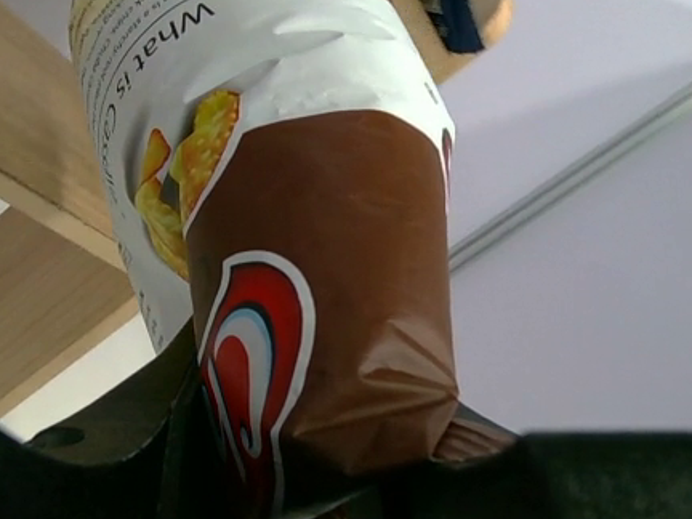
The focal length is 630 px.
How long would a straight line from pixel (71, 95) to pixel (295, 223) be in cm? A rough figure will do. Answer: 40 cm
Pixel (245, 285) or pixel (622, 0): which one is farther away from the camera? Answer: Pixel (622, 0)
Between pixel (282, 180) and pixel (143, 249), which is nearer the lens? Answer: Pixel (282, 180)
Judging by depth only, is pixel (71, 95) nearer to the viewer than pixel (233, 202)? (Y/N) Answer: N
Give me the direct distance from pixel (282, 180) to pixel (622, 0). Give it in cm. A rough figure will do. Answer: 88 cm
